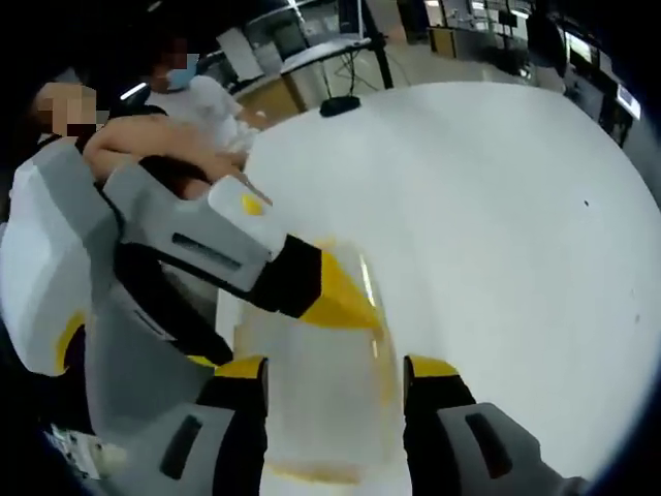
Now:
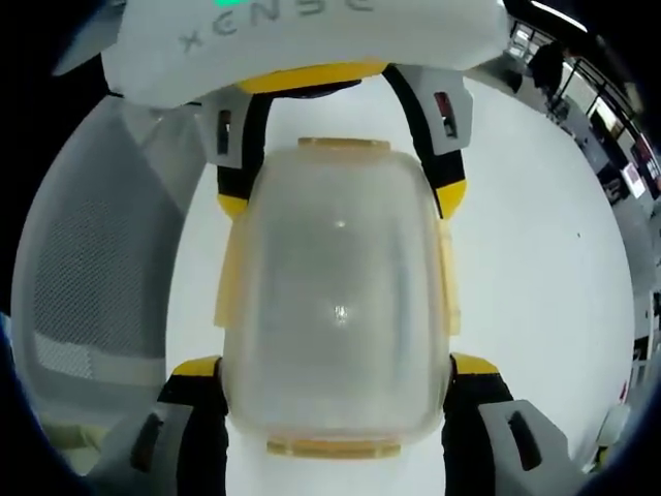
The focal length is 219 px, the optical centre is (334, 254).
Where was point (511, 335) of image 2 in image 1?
[507, 348]
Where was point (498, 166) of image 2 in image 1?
[474, 173]
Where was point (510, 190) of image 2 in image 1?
[491, 194]
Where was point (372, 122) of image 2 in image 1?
[344, 179]
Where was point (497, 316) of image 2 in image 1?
[485, 334]
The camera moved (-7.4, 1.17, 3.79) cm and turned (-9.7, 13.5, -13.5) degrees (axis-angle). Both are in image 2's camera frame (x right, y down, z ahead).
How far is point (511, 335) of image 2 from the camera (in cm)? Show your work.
In image 1: (507, 348)
Lens distortion: too large to triangulate
Estimated depth ~ 15.4 cm
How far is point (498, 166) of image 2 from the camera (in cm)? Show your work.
In image 1: (474, 173)
Lens distortion: too large to triangulate
Estimated depth ~ 23.3 cm
